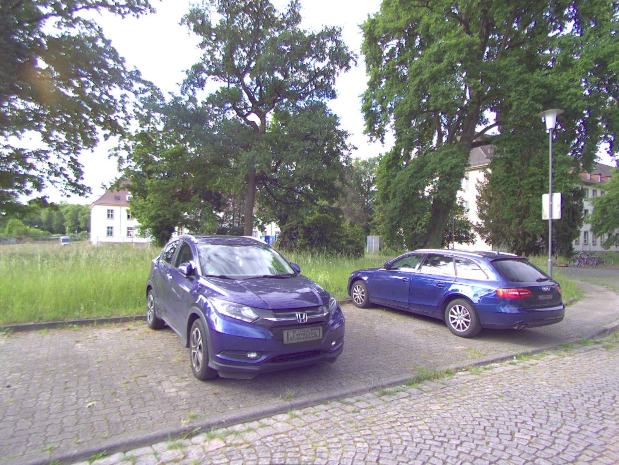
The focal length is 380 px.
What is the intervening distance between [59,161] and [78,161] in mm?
2068

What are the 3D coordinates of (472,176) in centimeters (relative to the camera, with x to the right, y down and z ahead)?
(2237, -748, 5396)

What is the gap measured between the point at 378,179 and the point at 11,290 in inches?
1066

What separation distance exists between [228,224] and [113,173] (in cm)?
1619

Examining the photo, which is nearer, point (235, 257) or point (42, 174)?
point (235, 257)

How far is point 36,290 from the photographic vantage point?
22.6 ft

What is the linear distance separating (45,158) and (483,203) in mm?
40014

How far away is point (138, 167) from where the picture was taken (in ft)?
157

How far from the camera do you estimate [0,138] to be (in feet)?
87.6

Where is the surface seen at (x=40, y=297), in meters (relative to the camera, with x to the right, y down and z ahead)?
(-4.86, 1.12, 6.62)

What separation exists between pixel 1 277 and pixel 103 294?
1.92 metres

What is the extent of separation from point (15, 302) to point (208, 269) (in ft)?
13.7

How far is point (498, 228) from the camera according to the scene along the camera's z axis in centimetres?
4030

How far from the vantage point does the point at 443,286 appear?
694 cm

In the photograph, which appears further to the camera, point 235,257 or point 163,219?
point 163,219

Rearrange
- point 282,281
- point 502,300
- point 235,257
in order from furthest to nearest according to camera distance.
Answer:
point 502,300 > point 235,257 > point 282,281

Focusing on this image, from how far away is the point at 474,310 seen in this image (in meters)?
6.47

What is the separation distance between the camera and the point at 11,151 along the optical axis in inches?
936

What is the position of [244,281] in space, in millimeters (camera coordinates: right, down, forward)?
(-757, 548, 4364)

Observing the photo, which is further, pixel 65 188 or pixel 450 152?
pixel 65 188

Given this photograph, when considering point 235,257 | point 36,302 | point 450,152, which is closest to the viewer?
point 235,257

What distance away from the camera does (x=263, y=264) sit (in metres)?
6.16

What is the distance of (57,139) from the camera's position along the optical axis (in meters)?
23.4
